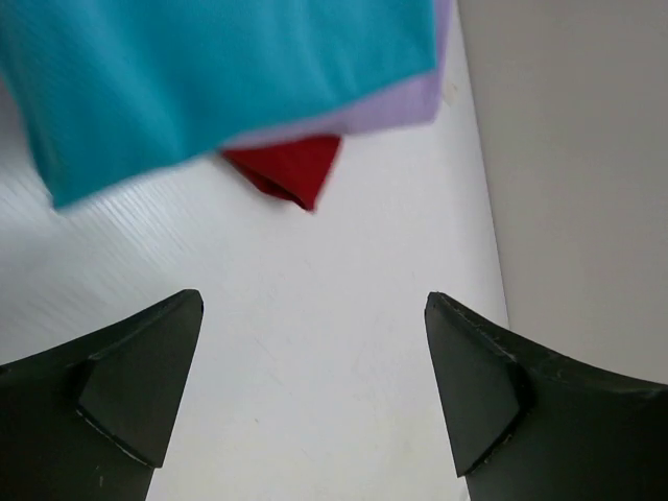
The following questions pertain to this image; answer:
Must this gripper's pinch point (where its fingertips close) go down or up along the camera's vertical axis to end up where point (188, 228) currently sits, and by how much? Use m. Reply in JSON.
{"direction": "up", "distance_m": 0.030}

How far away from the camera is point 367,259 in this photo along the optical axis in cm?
34.5

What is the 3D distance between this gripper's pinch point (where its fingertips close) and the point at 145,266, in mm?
96

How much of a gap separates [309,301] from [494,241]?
392mm

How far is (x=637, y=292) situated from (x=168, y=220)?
23.70 inches

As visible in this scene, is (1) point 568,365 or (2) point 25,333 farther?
(2) point 25,333

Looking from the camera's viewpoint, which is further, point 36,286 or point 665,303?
point 665,303

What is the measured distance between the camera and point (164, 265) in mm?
205

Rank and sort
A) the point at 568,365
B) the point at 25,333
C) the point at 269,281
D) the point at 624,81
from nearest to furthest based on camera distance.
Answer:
the point at 568,365, the point at 25,333, the point at 269,281, the point at 624,81

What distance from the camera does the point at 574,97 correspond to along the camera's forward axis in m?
0.42

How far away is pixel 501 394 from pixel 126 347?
0.09 metres

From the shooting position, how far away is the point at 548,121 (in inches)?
17.50

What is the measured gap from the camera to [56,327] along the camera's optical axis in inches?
6.76

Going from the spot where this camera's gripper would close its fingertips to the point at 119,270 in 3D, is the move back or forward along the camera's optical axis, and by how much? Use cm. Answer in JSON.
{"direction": "forward", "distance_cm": 3.9}

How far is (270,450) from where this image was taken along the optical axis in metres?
0.29

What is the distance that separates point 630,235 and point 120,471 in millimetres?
572

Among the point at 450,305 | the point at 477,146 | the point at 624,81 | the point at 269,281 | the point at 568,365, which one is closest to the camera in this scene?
the point at 568,365

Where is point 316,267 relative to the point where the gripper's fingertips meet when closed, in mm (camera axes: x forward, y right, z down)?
(146, -1, -7)

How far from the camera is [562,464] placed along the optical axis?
0.07 m

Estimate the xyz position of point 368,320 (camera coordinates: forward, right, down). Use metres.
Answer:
(0.364, 0.038, 0.059)

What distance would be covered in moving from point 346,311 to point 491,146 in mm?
307

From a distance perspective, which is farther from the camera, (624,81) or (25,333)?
(624,81)

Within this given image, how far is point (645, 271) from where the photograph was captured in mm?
510

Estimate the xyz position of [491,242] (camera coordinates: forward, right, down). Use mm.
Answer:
(582, 235, -17)

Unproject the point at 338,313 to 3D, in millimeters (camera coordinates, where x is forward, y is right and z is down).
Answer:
(327, 10, 47)

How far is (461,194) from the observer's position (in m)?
0.47
